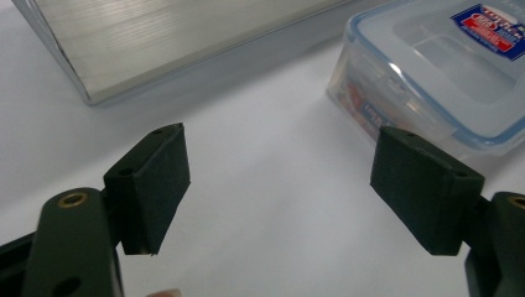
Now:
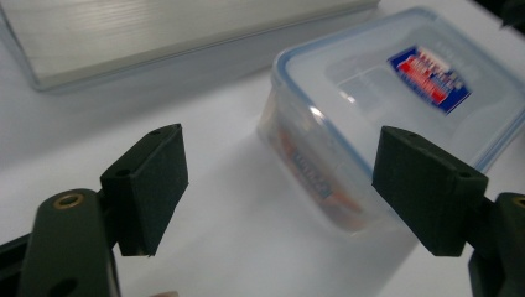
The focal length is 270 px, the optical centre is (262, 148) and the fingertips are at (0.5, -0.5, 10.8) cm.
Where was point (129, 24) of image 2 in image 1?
[159, 36]
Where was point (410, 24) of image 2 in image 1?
out of view
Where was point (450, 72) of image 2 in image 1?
[517, 25]
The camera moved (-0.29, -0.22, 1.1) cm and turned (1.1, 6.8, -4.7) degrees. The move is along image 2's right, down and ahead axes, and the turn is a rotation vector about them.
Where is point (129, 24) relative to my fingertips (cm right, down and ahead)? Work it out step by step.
Same point in image 1: (159, 36)
Lens distortion: small
Corrected for the turn = (159, 36) rotated by (-1.1, -6.8, 4.7) degrees = (131, 27)
Disparity in y = 27 − 24 = 3 px, too small to triangulate
Estimated depth ≈ 21.5 cm
Right of the camera ≈ -10.7 cm
Down from the camera ≈ -10.1 cm
Offset = (right, down, depth) − fingertips = (-10.7, -10.1, 21.5) − (0.5, -0.5, 10.8) = (-11.2, -9.6, 10.7) cm
Between the fingers? no
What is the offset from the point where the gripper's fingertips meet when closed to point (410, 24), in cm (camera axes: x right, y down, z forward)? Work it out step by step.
Same point in image 1: out of view, so can't triangulate
Estimated depth ≈ 21.6 cm
Right of the camera ≈ 12.0 cm
Down from the camera ≈ -10.1 cm
Offset = (right, down, depth) − fingertips = (12.0, -10.1, 21.6) − (0.5, -0.5, 10.8) = (11.5, -9.6, 10.8) cm
Between the fingers? no
